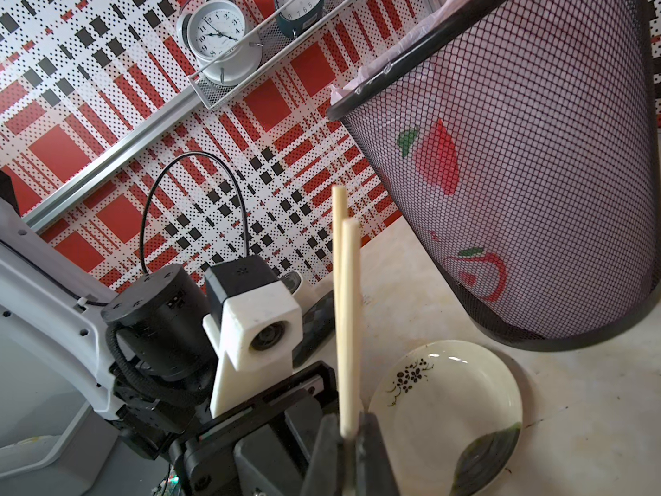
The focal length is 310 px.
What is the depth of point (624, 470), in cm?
20.6
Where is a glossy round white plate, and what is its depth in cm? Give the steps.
Pixel: (446, 403)
Edges: (423, 346), (478, 491)
Apparent span = √((478 - 423)² + (491 - 346)²) = 155 px
True span ≈ 14.6 cm
Depth = focal length · true span / apparent span = 310 · 14.6 / 155 = 29.2 cm
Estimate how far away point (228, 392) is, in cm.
16.8
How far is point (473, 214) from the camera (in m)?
0.235
